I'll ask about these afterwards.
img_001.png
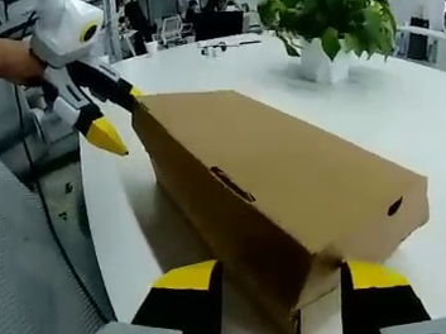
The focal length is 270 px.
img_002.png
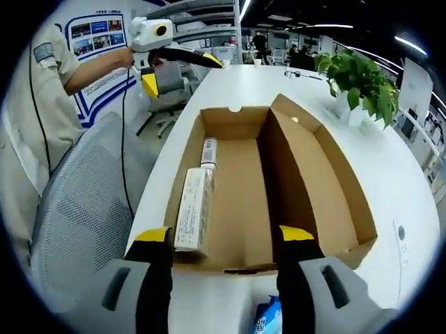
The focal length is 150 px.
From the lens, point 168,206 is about 15.1 cm away.
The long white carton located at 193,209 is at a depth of 16.9 cm.
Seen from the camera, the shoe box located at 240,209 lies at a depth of 22.8 cm.
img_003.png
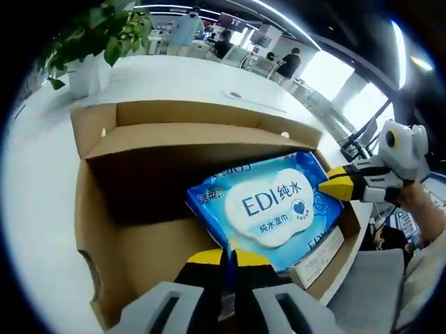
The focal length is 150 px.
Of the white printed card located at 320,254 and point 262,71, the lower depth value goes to the white printed card located at 320,254.
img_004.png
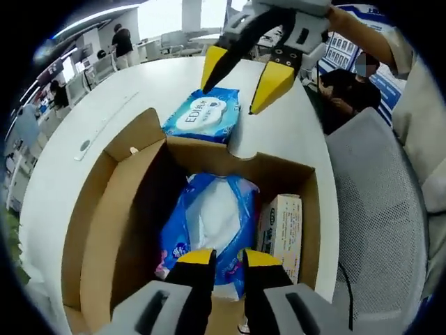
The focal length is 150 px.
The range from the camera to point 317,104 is 79.9 cm.
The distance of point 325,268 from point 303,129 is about 28.9 cm.
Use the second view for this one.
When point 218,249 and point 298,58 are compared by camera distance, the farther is point 298,58.
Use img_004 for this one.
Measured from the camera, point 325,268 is 15.8 cm away.
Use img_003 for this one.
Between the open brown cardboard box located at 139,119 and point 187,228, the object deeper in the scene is the open brown cardboard box located at 139,119.
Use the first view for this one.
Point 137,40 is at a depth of 479.4 cm.
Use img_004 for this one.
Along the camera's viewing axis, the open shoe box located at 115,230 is 9.3 cm out.
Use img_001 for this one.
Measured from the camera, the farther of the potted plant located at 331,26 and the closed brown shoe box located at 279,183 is the potted plant.
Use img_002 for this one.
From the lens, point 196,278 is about 15.7 cm away.
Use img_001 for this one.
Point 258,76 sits 76.3 cm from the camera.
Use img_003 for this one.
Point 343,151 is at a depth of 63.8 cm.
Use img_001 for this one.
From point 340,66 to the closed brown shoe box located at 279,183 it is 63.2 cm.
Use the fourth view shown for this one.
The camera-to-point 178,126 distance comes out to 21.4 cm.
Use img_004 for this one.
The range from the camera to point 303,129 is 29.4 cm.
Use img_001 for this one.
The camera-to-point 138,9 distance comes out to 444.2 cm.
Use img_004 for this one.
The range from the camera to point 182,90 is 34.3 cm.
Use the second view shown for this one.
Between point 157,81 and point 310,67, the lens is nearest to point 157,81.
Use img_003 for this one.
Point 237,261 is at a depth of 8.9 cm.
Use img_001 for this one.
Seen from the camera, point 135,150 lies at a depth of 47.8 cm.
